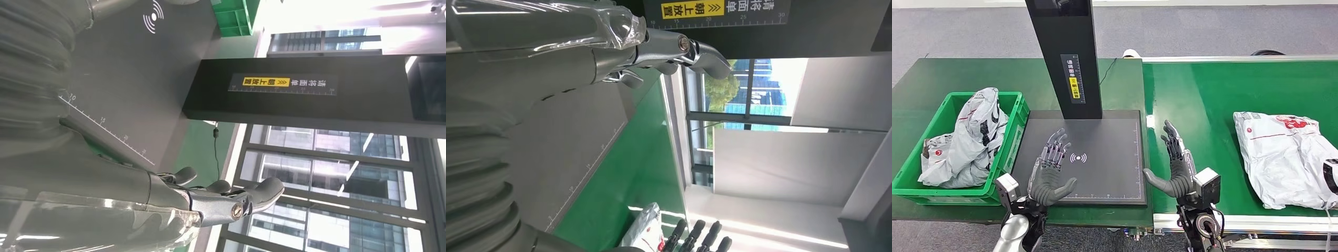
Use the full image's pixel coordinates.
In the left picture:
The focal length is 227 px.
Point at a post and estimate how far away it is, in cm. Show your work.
Location: (300, 90)
Edges: (194, 79), (410, 95)
Size in the image = √((410 - 194)² + (95 - 79)²) = 217 px
True size ≈ 42.4 cm
Distance = focal length × true size / size in the image = 227 × 42.4 / 217 = 44.4 cm
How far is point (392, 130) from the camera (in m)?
0.383
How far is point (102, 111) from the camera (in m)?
0.312
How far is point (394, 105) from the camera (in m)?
0.381
